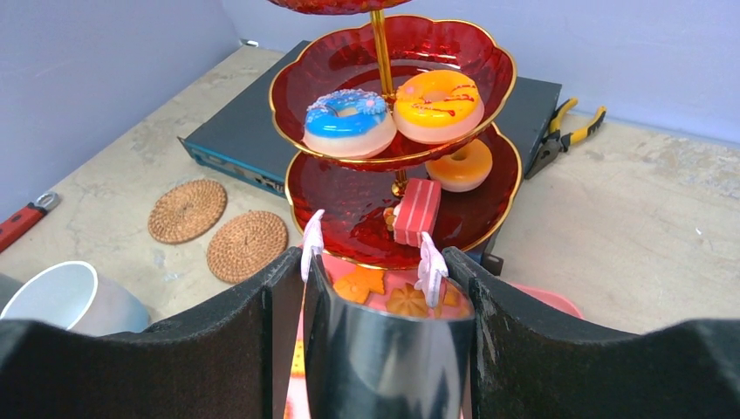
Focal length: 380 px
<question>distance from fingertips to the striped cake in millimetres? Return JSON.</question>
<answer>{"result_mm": 215}</answer>
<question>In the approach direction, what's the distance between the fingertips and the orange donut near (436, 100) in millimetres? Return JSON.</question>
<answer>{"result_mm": 156}</answer>
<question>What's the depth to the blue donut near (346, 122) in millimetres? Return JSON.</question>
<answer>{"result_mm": 267}</answer>
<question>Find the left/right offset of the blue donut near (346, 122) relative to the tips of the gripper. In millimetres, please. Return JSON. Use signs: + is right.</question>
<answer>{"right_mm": -20}</answer>
